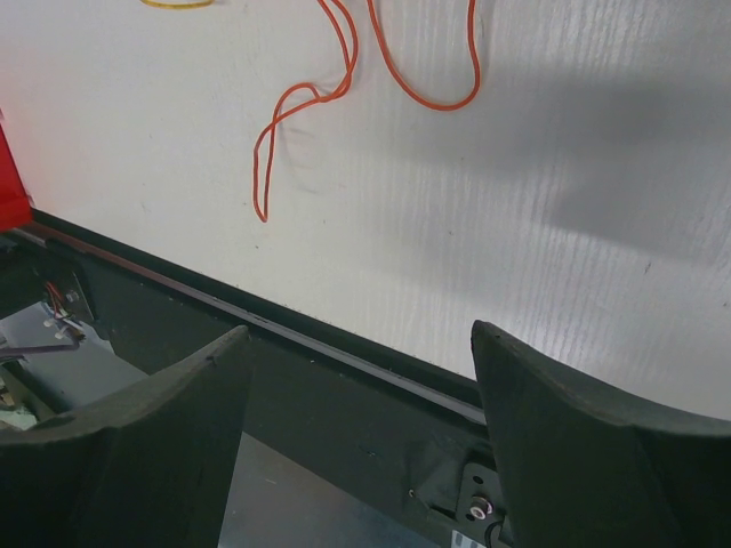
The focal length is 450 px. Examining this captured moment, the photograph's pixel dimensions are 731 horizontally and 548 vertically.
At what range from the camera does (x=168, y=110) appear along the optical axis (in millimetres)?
270

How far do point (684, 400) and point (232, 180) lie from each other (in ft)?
0.835

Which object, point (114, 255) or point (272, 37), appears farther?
point (114, 255)

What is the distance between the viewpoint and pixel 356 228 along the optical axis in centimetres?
23.5

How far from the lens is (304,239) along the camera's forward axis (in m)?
0.260

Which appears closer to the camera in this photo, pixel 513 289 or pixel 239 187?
pixel 513 289

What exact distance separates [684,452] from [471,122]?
0.151 metres

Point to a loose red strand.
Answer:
[304, 102]

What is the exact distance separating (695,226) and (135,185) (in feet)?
1.111

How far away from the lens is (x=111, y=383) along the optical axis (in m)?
0.563

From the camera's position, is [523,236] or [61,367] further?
[61,367]

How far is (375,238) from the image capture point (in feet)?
0.758

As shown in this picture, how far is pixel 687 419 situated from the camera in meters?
0.070

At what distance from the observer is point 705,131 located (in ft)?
0.459

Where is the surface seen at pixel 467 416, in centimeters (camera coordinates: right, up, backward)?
(5.9, -8.0, -26.0)

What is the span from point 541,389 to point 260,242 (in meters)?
0.221

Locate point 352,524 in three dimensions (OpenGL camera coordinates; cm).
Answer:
(-1.3, -21.4, -38.7)

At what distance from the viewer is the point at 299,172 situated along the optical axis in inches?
9.34
